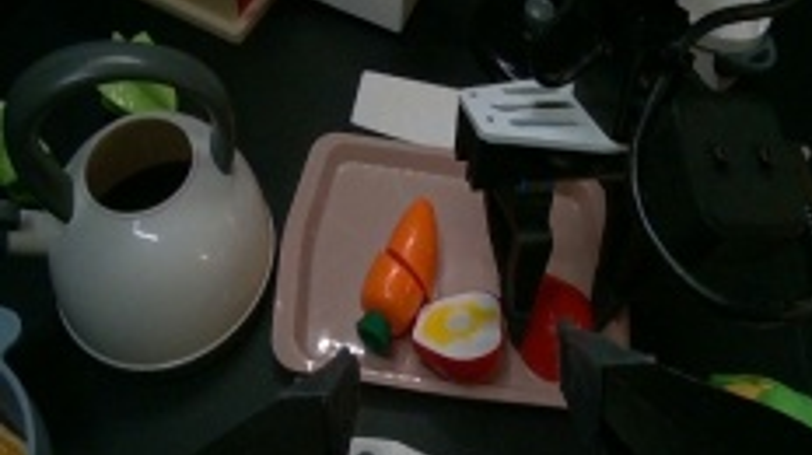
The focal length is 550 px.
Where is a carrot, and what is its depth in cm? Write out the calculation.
Location: (407, 253)
Edges: (374, 260), (428, 292)
Apparent span = √((428 − 374)² + (292 − 260)²) = 63 px
Real span ≈ 3.4 cm
Distance from the camera = focal length × real span / apparent span = 550 × 3.4 / 63 = 29.7 cm
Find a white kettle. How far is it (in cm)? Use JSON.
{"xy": [148, 239], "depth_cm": 26.8}
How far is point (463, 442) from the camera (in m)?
0.303
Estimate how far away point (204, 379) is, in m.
0.303
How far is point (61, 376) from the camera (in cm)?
29.4
